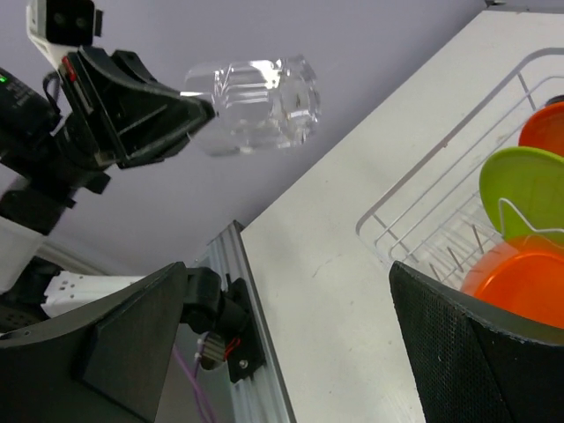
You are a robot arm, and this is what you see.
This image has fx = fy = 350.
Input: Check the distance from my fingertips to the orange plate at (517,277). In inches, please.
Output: The orange plate at (517,277) is 7.9 inches away.
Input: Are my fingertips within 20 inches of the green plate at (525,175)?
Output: Yes
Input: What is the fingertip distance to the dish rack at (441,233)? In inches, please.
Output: Distance is 15.2 inches.
